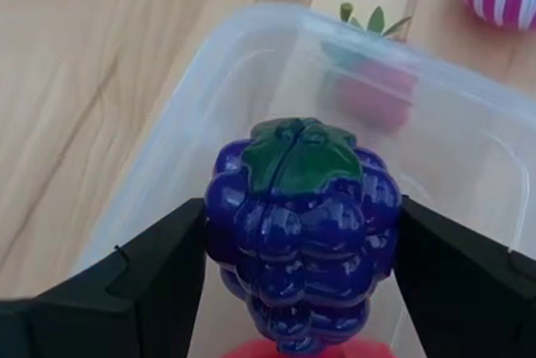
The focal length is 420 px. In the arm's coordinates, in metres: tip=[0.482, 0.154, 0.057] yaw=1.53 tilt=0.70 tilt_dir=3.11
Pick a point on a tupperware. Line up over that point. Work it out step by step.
Tupperware: pixel (479, 151)
Going straight down, the gripper lands at: (298, 212)
Offset right in the image ≈ 0.085 m
Offset up in the image ≈ 0.036 m
Image right, in the arm's axes = (cos(yaw), sin(yaw)) = (cos(1.53), sin(1.53)) = (0.041, 0.999)
Image up, in the arm's axes = (-sin(yaw), cos(yaw)) = (-0.999, 0.041)
Move = offset right × image right + offset up × image up = 0.085 × (0.041, 0.999) + 0.036 × (-0.999, 0.041) = (-0.032, 0.086) m
New position = tip + move = (0.482, 0.154) + (-0.032, 0.086) = (0.450, 0.240) m
Distance to move = √((-0.032)² + 0.086²) = 0.092 m
Lined up before moving (within 0.02 m)? 0.092 ≥ 0.02, so no
